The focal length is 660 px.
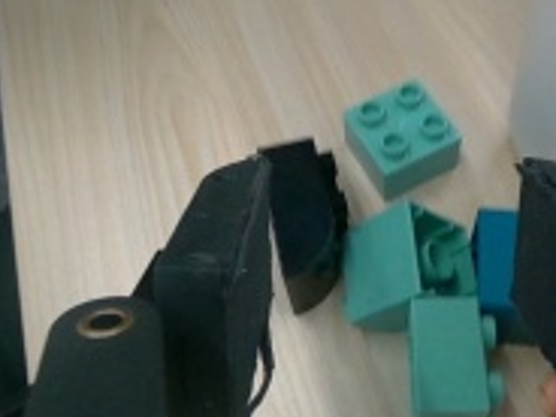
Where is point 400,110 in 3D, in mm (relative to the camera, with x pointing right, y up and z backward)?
(44, 36, -232)

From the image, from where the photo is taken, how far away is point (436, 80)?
261mm

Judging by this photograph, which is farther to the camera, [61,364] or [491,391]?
[491,391]

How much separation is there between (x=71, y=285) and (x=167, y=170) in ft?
0.178

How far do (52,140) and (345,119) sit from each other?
0.120 m

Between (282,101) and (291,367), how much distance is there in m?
0.108

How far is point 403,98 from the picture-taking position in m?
0.234

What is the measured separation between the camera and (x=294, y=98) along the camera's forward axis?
26.6 cm

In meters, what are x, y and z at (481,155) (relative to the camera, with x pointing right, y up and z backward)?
(0.077, 0.020, -0.241)

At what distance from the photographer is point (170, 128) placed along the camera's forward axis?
0.266 meters

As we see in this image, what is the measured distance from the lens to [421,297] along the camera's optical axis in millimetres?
185

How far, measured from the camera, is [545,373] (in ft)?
0.655

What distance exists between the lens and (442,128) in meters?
0.222

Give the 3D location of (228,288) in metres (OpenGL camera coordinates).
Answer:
(-0.005, -0.008, -0.072)

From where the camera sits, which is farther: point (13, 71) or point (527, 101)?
point (13, 71)

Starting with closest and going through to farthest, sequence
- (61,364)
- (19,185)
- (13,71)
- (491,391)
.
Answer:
1. (61,364)
2. (491,391)
3. (19,185)
4. (13,71)

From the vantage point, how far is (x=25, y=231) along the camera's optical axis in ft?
0.821

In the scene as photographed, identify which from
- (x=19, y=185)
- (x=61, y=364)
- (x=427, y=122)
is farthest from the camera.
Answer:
(x=19, y=185)

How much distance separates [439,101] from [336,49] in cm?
5.1

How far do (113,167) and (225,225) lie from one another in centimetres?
18.9

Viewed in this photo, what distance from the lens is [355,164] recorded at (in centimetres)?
24.6

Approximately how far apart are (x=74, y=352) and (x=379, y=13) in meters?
0.248

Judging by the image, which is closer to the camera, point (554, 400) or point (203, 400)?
point (203, 400)
